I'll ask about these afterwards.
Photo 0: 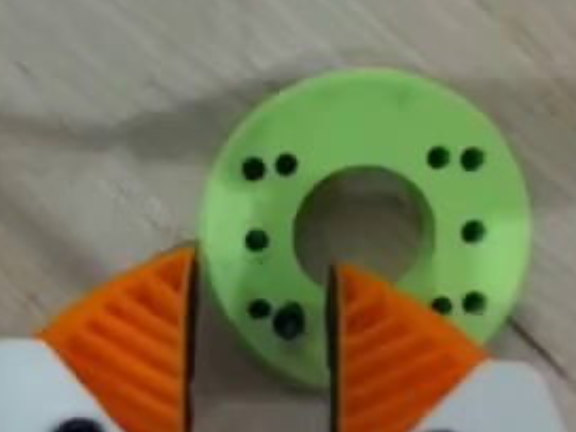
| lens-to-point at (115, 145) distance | 22 cm |
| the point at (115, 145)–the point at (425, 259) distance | 9 cm |
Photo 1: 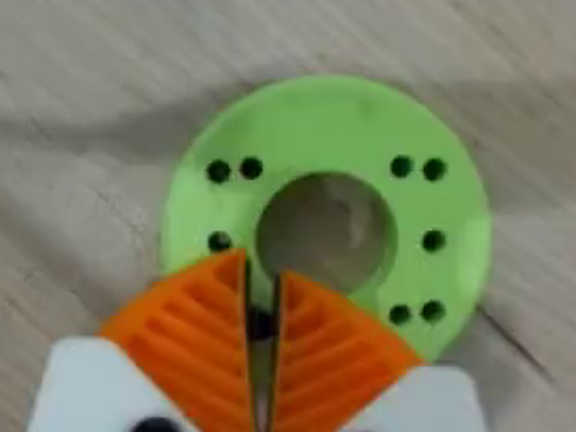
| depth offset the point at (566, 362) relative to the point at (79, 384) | 7 cm |
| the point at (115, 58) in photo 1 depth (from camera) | 22 cm |
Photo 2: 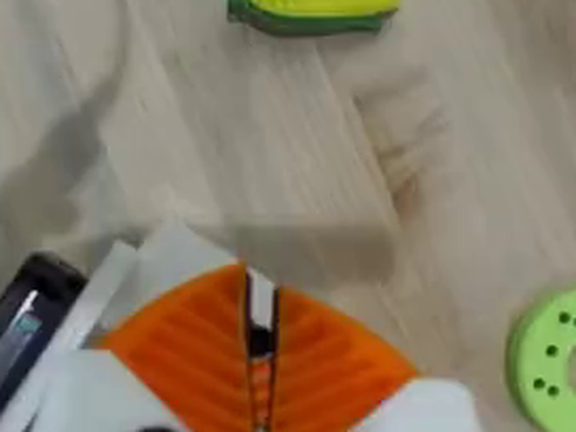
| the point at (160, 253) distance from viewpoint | 23 cm |
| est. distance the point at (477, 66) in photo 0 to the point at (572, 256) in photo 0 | 6 cm |
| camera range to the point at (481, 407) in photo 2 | 44 cm |
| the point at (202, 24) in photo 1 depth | 22 cm |
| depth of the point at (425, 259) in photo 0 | 22 cm |
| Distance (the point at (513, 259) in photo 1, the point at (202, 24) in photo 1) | 11 cm |
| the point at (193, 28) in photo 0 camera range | 22 cm |
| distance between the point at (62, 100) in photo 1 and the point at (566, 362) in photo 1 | 17 cm |
